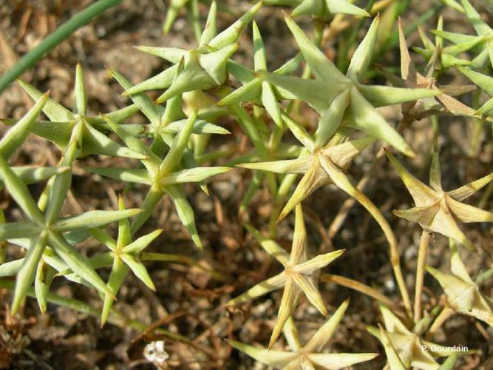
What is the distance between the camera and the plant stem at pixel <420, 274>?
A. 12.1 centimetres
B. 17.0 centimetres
A.
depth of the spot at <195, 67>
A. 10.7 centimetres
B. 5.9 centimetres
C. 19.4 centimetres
A.
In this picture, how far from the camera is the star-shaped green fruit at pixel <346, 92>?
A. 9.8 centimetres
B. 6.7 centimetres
A.
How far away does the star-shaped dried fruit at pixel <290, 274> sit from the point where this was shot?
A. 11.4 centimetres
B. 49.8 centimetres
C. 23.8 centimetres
A.
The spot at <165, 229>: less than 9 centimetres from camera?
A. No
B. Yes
A.
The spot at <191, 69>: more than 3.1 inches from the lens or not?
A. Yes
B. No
A.
